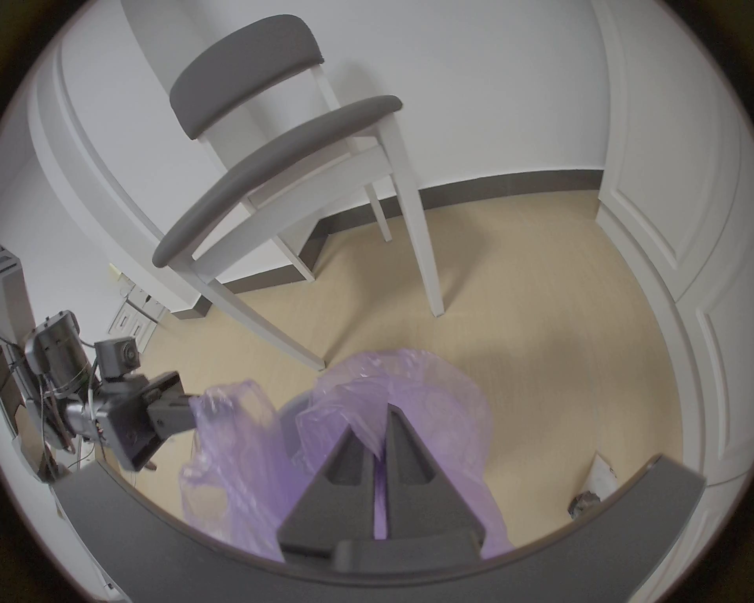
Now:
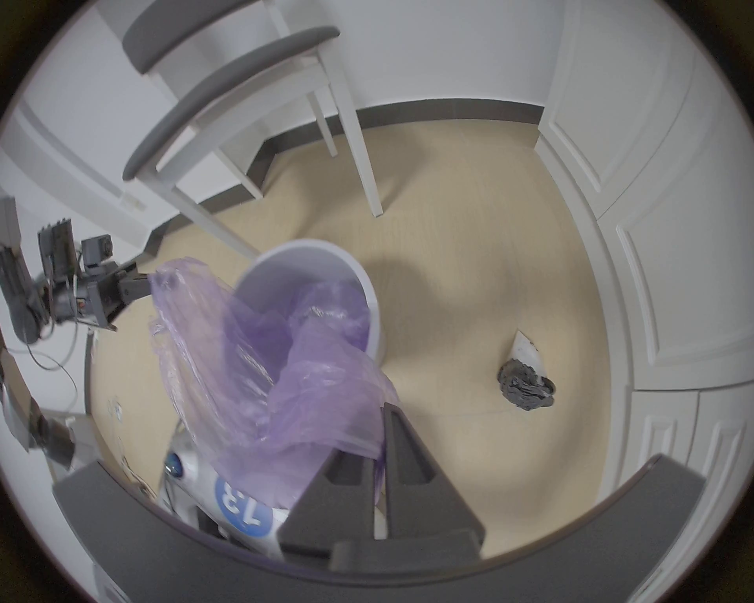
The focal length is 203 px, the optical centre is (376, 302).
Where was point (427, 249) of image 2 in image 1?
[497, 359]
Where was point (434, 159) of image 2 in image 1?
[495, 245]
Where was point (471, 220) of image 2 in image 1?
[545, 319]
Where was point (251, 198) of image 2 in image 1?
[302, 279]
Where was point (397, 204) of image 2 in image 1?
[460, 301]
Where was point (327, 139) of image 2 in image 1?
[380, 222]
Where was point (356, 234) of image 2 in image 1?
[414, 336]
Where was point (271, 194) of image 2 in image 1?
[322, 278]
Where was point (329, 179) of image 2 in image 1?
[383, 267]
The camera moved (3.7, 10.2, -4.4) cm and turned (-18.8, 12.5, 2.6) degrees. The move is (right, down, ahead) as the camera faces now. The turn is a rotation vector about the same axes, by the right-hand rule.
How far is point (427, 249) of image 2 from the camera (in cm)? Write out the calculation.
In image 1: (497, 359)
Lens distortion: too large to triangulate
Depth by eye ≈ 47.3 cm
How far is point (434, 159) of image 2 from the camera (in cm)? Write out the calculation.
In image 1: (495, 245)
Lens distortion: too large to triangulate
Depth by eye ≈ 55.5 cm
